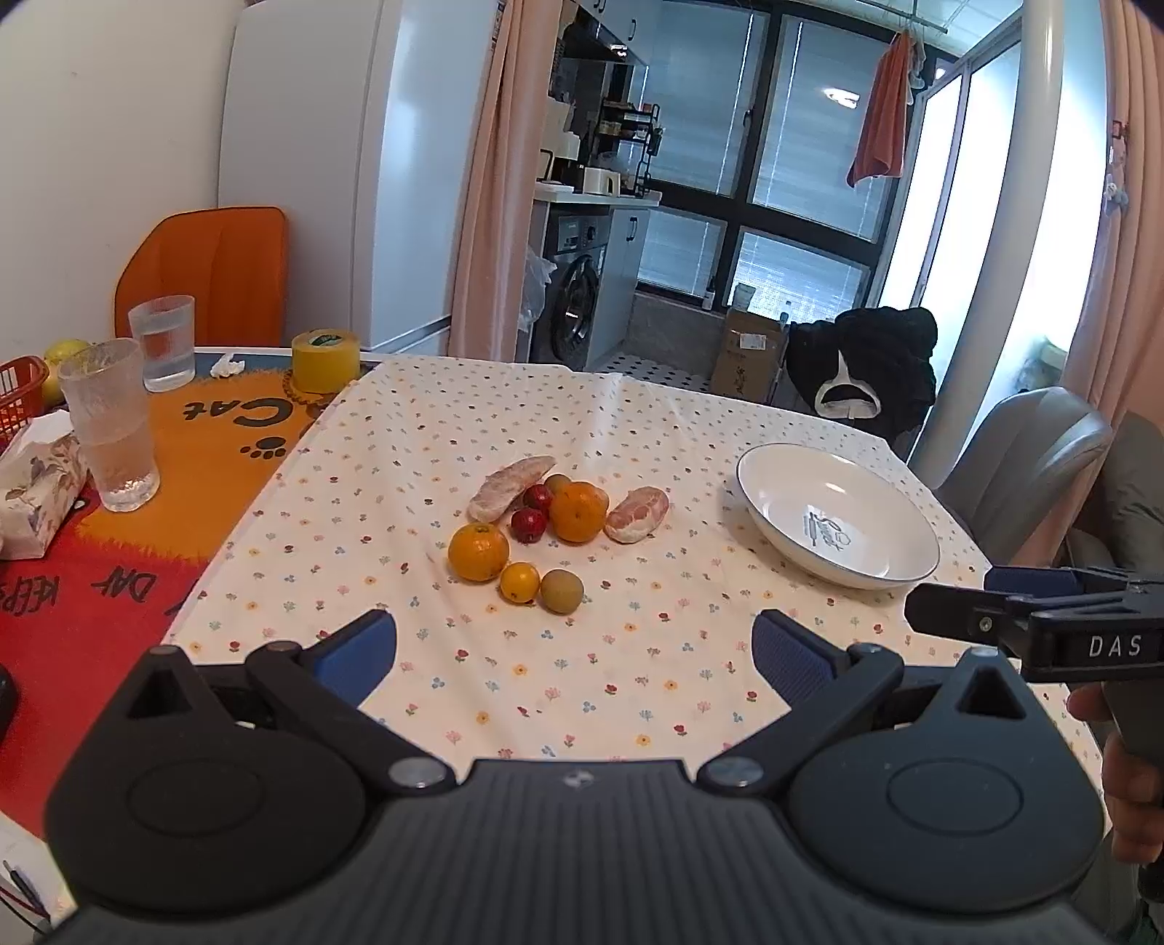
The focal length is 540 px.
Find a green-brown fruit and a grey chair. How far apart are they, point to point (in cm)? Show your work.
Green-brown fruit: pixel (562, 591), depth ≈ 33.2 cm
Grey chair: pixel (1034, 459), depth ≈ 93.0 cm
Gap across the image ≈ 108.4 cm
Depth gap = 93.0 - 33.2 = 59.8 cm
Straight-line distance = √(gap across the image² + depth gap²) = √(108.4² + 59.8²) = 123.8 cm
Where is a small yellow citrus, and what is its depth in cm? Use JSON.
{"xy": [519, 582], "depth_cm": 33.3}
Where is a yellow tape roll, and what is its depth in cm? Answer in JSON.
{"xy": [326, 360], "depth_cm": 52.8}
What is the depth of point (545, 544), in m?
0.396
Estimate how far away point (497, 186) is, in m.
1.177
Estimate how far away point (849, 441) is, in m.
0.673
